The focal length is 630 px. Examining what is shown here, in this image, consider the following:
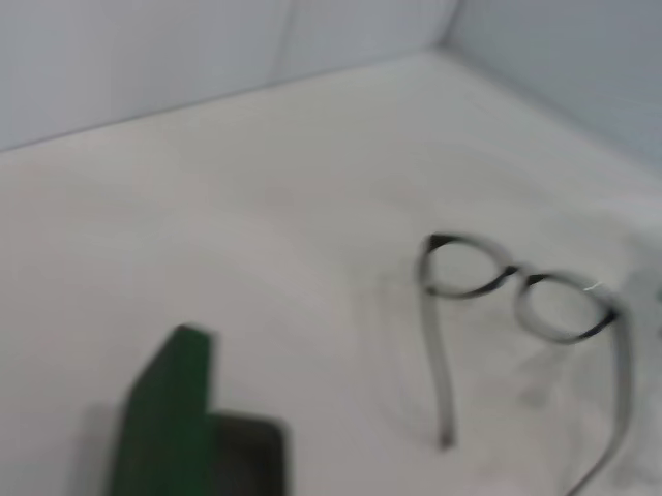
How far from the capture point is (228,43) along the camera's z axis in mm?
542

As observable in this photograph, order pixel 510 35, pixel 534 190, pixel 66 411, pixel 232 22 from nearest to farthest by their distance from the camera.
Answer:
1. pixel 66 411
2. pixel 232 22
3. pixel 534 190
4. pixel 510 35

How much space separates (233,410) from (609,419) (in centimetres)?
26.3

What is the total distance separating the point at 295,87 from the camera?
0.668 m

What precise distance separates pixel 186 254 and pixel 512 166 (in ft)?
1.426

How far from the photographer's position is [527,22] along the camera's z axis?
82.7cm

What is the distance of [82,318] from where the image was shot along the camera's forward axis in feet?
1.150

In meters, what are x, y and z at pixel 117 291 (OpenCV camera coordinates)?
(-0.122, 0.024, 0.373)

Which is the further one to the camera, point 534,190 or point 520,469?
point 534,190

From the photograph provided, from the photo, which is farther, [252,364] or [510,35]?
[510,35]

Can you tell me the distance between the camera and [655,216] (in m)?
0.738

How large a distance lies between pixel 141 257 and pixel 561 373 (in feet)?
0.991

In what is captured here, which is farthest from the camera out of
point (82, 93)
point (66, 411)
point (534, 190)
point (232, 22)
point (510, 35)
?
point (510, 35)

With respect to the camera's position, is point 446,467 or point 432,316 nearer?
point 446,467

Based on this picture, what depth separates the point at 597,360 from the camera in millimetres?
481

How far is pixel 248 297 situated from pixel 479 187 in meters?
0.328

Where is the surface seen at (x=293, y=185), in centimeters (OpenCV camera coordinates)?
(-2.6, -5.5, 52.5)

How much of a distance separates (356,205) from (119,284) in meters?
0.225

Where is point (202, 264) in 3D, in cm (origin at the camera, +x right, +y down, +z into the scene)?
(-8.0, 0.9, 41.5)

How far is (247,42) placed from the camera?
565 mm

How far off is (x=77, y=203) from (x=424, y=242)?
0.890 feet

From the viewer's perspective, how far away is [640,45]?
0.768 metres

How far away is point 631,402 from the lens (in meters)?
0.455
